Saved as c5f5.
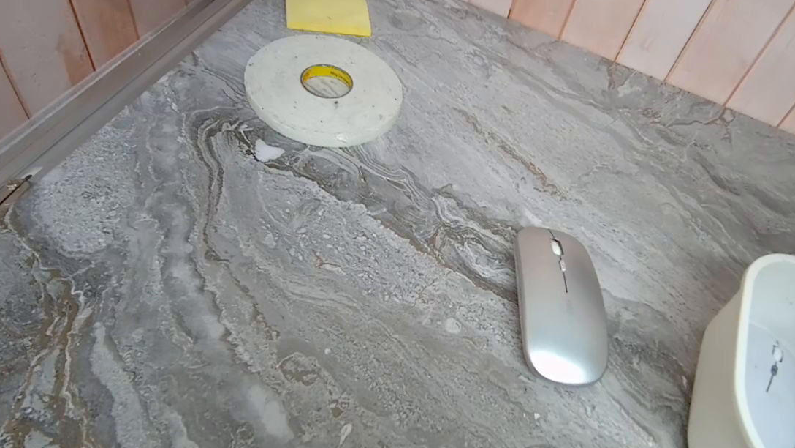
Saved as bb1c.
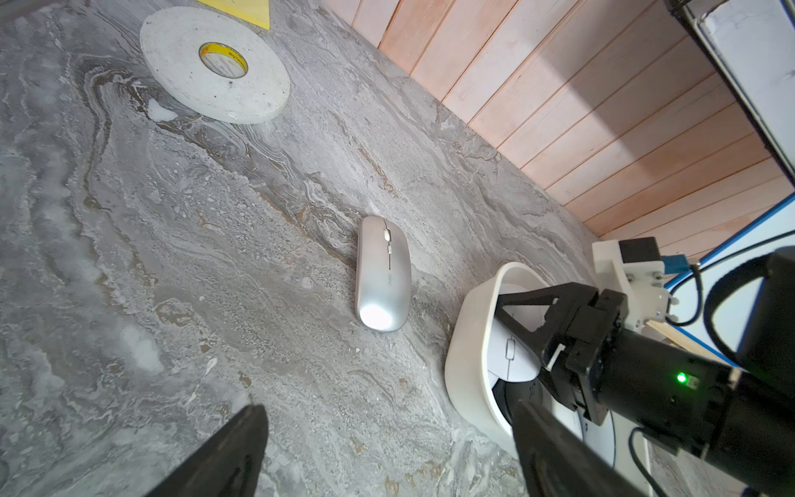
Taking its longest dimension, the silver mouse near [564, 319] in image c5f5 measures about 0.098 m.
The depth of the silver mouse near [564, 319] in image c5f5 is 0.296 m.
